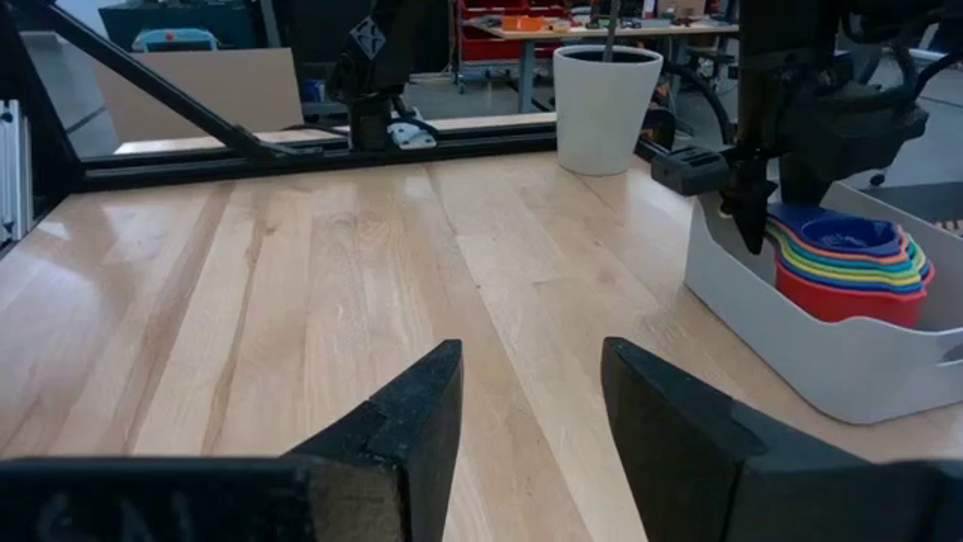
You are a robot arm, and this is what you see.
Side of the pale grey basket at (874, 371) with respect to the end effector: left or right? Right.
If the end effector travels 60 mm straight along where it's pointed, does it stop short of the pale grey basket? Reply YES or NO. YES.
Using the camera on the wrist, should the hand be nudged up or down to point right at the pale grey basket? Down.
